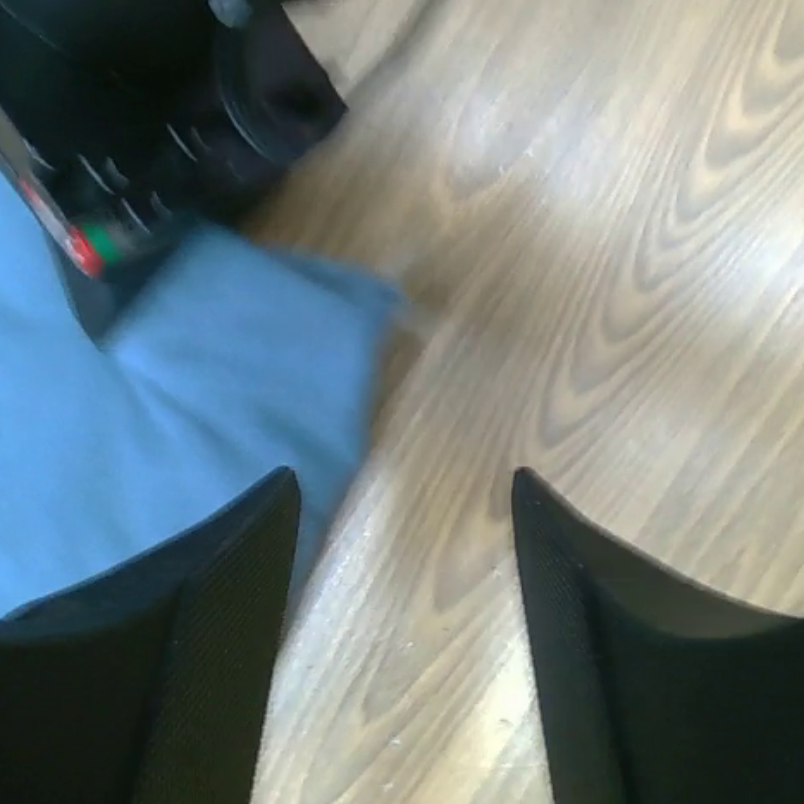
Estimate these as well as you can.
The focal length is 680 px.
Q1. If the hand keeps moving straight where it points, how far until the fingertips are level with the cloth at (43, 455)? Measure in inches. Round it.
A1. About 2 in.

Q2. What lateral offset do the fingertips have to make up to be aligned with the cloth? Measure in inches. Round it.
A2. Left by 5 in.

